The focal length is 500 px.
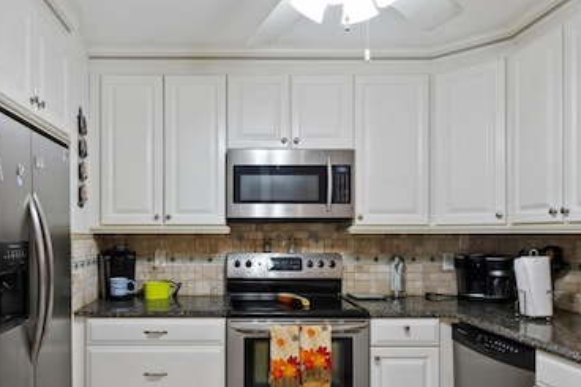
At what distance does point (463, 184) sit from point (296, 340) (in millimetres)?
1301

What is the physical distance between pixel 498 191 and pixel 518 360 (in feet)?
3.23

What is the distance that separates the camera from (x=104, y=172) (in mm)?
2832

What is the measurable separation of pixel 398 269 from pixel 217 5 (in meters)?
1.93

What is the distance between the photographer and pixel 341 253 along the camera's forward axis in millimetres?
3317

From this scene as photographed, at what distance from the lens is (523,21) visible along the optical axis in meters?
2.79

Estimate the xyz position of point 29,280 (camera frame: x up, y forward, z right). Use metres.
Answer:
(-0.32, 1.74, -0.98)

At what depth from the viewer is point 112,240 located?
10.3 feet

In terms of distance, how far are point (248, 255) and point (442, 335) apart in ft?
3.95

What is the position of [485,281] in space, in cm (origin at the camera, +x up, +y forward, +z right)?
(-53, 309, 112)

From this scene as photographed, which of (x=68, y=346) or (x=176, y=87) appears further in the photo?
(x=176, y=87)

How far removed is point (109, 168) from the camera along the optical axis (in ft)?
9.31

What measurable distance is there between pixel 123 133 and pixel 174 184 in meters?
0.42

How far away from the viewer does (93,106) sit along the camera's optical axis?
2852 millimetres

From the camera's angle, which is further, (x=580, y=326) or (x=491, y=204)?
(x=491, y=204)

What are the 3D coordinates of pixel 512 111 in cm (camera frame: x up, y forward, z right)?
(41, 287, 113)

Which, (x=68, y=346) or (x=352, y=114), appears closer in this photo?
(x=68, y=346)

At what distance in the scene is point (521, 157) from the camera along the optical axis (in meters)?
2.77

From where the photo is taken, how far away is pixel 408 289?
3.36m

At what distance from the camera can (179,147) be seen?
2924mm

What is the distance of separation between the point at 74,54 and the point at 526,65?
2294mm
